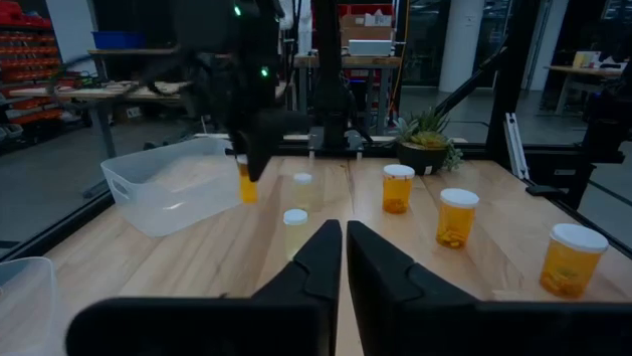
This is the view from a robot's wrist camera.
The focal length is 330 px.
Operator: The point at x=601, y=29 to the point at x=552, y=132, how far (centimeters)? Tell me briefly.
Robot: Roughly 211.1 cm in a straight line.
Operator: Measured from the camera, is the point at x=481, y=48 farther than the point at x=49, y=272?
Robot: yes
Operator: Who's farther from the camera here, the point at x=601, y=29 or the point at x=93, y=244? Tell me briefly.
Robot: It's the point at x=601, y=29.
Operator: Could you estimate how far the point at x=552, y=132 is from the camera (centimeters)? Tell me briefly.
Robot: Its depth is about 377.9 cm.
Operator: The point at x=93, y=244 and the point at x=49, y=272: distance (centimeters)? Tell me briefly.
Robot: Close to 6.9 cm.
